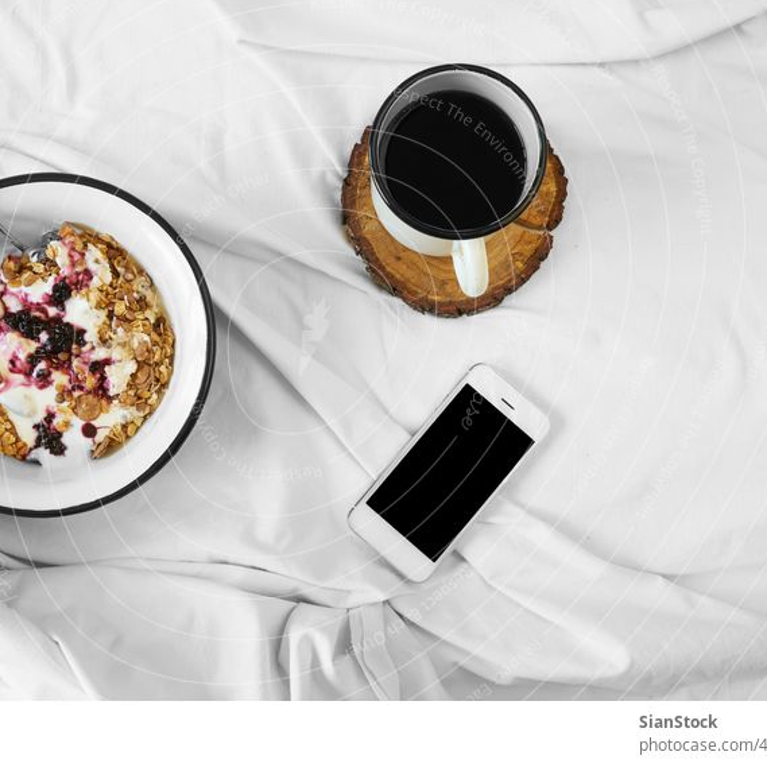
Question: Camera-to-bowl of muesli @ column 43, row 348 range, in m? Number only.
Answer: 0.732

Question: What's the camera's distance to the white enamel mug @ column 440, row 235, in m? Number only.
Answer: 0.695

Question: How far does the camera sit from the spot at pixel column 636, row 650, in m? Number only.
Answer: 0.772

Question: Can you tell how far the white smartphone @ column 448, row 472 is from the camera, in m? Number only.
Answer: 0.786

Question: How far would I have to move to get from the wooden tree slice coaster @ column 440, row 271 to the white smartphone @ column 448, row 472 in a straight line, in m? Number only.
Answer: 0.133

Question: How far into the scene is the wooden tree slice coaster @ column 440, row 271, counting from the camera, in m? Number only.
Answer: 0.760

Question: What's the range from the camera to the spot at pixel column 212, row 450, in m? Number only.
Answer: 0.789

